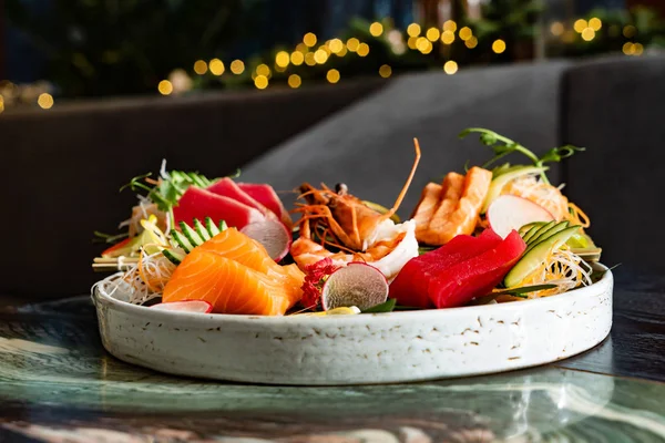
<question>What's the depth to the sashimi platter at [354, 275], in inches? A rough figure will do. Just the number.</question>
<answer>28</answer>
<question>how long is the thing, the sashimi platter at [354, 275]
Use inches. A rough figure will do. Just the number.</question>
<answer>11</answer>
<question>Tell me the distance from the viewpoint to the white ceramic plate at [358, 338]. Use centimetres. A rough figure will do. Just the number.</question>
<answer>65</answer>
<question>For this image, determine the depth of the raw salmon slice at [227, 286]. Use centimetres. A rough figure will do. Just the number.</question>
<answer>70</answer>
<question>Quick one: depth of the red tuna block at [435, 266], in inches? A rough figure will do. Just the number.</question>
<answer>28</answer>
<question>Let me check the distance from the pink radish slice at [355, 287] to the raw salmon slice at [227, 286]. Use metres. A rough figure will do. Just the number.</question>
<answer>0.07</answer>
